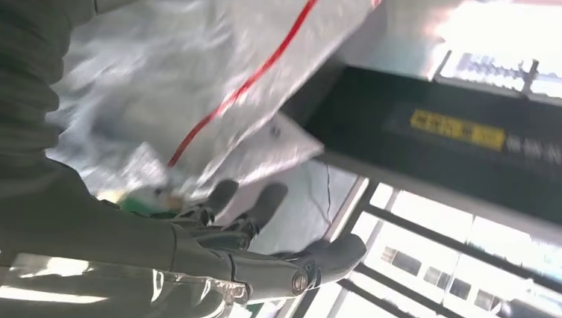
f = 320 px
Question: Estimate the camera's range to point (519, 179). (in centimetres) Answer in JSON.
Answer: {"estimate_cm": 29.2}

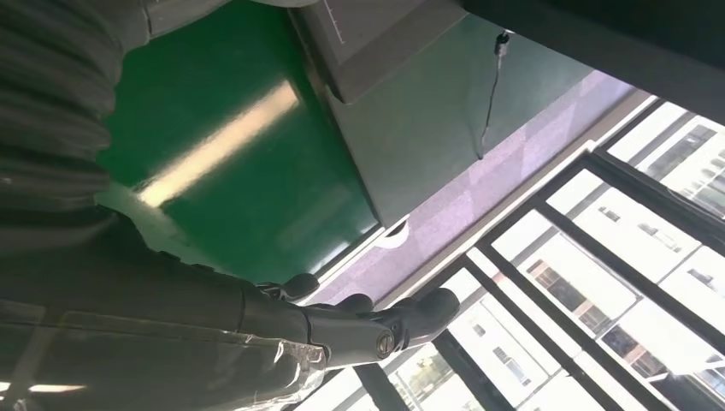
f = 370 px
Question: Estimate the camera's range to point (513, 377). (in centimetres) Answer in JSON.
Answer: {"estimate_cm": 235.4}

